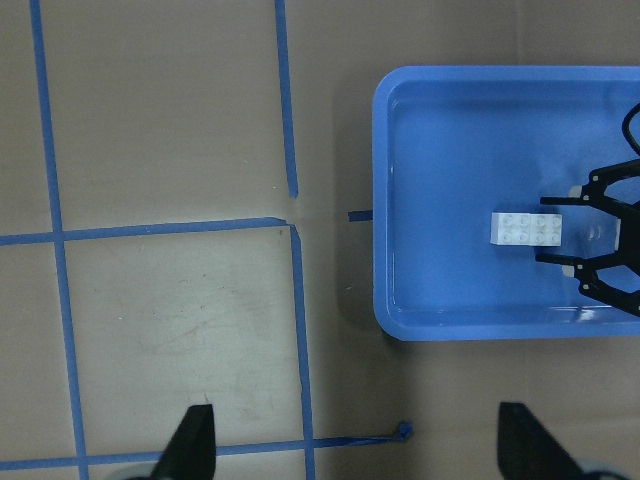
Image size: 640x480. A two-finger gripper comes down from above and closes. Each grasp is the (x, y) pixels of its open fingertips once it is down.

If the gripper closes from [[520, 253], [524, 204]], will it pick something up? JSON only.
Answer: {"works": true}

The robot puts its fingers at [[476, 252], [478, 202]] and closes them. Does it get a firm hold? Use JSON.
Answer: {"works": false, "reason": "misses"}

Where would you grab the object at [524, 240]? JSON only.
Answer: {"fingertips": [[521, 253], [524, 204]]}

